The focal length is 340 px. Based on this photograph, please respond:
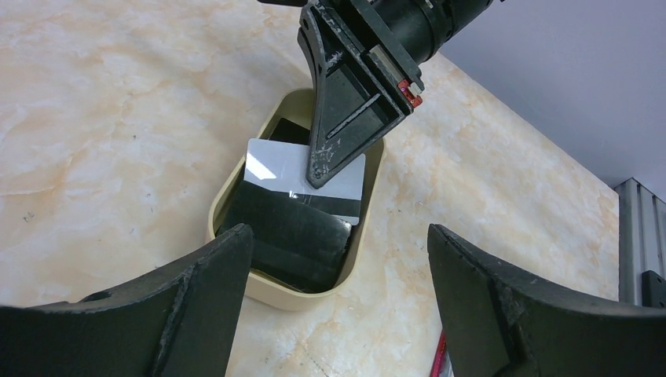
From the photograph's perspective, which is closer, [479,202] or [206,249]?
[206,249]

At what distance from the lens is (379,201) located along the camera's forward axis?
1.066 ft

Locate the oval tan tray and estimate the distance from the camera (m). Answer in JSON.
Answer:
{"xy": [223, 200], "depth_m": 0.221}

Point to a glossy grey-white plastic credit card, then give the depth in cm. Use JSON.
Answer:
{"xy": [270, 164], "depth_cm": 24.1}

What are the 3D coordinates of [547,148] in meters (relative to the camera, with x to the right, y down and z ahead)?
(0.319, -0.061, 0.515)

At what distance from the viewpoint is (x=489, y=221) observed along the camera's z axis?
1.213 ft

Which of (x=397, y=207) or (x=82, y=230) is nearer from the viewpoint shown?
(x=82, y=230)

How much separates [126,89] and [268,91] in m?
0.127

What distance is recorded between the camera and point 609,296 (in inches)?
14.85

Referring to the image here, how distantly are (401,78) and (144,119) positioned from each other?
20.8 cm

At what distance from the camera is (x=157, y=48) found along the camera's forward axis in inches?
12.81

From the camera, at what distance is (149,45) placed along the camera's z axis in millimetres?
323

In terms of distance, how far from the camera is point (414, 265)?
299 millimetres

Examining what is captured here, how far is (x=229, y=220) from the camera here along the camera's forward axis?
0.232 metres

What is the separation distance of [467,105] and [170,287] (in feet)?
1.626

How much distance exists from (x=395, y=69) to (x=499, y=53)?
0.446m

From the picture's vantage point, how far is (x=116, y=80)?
287 mm

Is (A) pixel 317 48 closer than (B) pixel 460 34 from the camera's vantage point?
Yes

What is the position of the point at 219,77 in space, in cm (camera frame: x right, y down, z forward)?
(-11.8, -11.0, 33.5)
